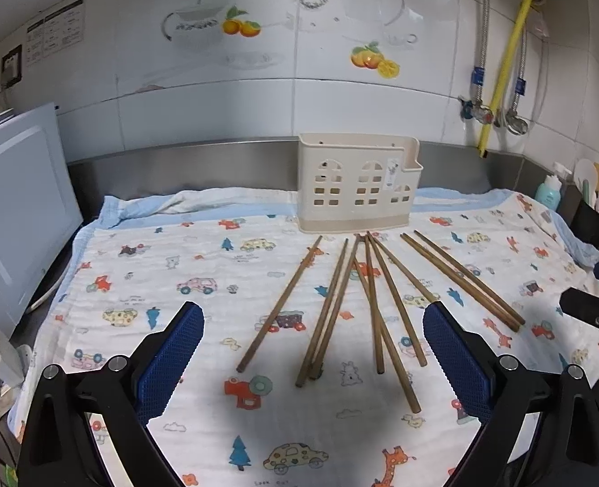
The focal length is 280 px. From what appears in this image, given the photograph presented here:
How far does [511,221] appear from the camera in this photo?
47.6 centimetres

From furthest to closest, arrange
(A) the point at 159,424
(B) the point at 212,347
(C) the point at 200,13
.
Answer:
(C) the point at 200,13, (B) the point at 212,347, (A) the point at 159,424

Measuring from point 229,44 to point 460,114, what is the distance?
0.495m

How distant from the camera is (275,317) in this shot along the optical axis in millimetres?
296

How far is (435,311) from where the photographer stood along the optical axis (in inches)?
3.82

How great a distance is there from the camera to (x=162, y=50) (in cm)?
34.1

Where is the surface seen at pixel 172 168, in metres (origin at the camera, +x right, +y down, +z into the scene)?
(-0.231, -0.133, 0.448)

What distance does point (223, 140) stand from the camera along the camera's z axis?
45.6cm

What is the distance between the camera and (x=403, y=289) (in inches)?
13.09

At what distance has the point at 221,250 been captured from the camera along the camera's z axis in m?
0.386

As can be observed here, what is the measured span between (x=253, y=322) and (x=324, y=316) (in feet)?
0.256

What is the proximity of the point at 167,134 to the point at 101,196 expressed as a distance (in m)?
0.192

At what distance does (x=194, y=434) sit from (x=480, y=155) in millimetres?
726

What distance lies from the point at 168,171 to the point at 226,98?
0.166 metres

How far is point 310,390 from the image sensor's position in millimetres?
229

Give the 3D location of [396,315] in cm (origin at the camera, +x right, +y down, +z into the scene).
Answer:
(11.1, 8.5, 29.9)

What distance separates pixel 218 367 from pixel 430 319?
0.214 m

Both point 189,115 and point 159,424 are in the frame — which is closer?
point 159,424

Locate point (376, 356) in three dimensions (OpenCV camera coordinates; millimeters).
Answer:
(77, 116, 256)

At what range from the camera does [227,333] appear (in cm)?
27.7

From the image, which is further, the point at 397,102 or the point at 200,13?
the point at 397,102

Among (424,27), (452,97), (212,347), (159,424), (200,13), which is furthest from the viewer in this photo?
(452,97)

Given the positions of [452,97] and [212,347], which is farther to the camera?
[452,97]
